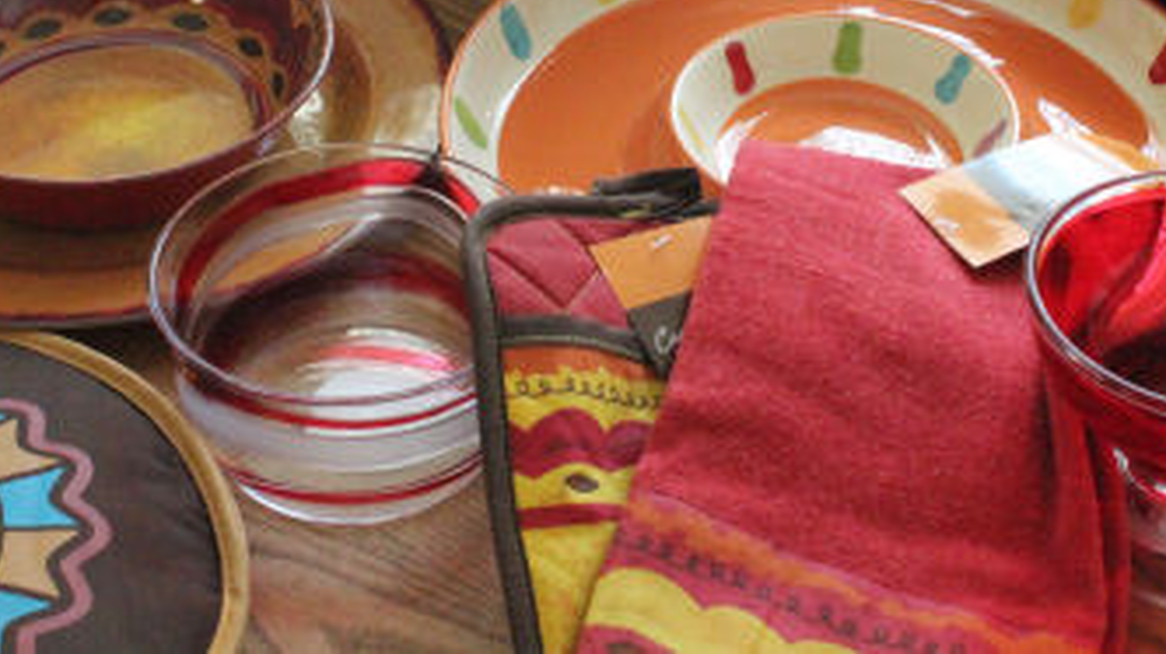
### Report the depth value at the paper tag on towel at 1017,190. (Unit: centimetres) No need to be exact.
Around 90 cm

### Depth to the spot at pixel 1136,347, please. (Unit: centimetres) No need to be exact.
Around 84 cm

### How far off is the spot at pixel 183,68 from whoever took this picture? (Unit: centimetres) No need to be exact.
Around 101 cm

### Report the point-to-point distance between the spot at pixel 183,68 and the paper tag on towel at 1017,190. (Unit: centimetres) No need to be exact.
Around 31 cm

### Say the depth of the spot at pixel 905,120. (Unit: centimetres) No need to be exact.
Around 98 cm

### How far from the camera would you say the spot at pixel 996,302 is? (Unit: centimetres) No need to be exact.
Around 86 cm

